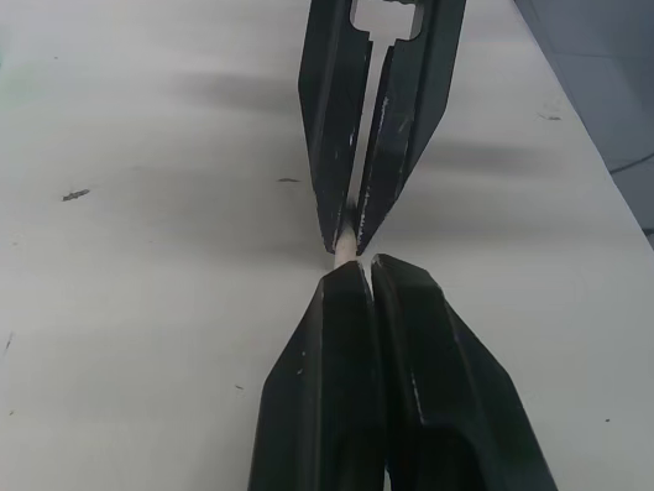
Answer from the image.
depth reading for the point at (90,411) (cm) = 10.4
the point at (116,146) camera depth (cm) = 15.2
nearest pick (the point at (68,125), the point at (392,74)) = point at (392,74)
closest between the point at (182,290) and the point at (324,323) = point at (324,323)
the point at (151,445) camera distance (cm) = 10.0
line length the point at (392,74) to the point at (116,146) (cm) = 9.3
